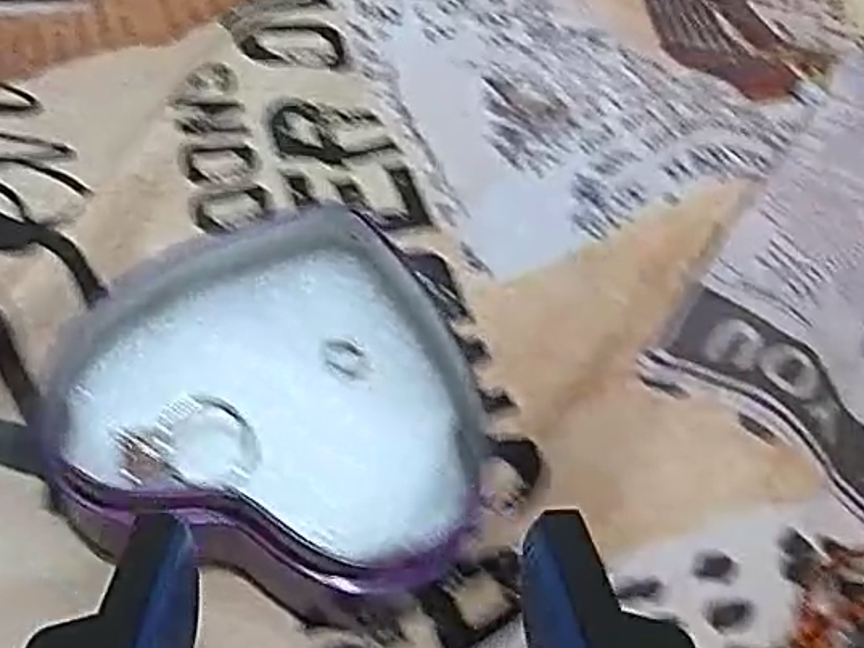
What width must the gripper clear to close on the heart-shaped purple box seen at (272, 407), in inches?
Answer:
4.0 in
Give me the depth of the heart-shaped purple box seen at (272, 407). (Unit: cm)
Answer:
22.7 cm
